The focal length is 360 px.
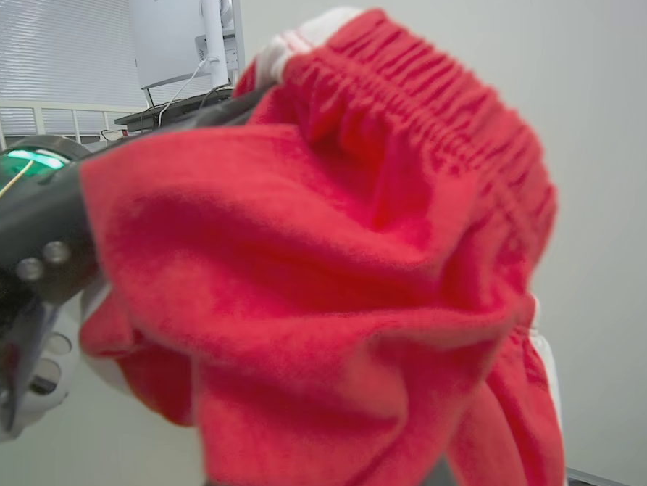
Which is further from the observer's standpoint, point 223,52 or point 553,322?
point 223,52

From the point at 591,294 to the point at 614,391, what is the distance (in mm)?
168

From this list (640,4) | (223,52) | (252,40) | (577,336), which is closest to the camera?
(640,4)

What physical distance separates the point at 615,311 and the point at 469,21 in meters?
0.513

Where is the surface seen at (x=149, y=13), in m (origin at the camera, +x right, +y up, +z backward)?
(-0.708, 0.931, -1.434)

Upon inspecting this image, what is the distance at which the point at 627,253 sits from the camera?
50.1 centimetres

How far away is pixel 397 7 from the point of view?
61.4cm

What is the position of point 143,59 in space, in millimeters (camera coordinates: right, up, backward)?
(-745, 756, -1470)

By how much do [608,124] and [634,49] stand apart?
9.9 cm

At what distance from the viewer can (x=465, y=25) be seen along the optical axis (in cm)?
56.1

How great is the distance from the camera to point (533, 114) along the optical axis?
532mm

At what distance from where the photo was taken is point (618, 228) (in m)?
0.502

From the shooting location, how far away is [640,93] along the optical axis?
45.5 centimetres

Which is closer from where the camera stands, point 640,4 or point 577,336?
point 640,4

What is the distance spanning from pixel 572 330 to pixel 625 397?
134 millimetres

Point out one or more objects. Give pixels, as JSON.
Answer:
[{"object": "red fabric", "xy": [322, 276]}]

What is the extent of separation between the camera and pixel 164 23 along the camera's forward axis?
139.3 cm

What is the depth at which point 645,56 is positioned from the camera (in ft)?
1.450
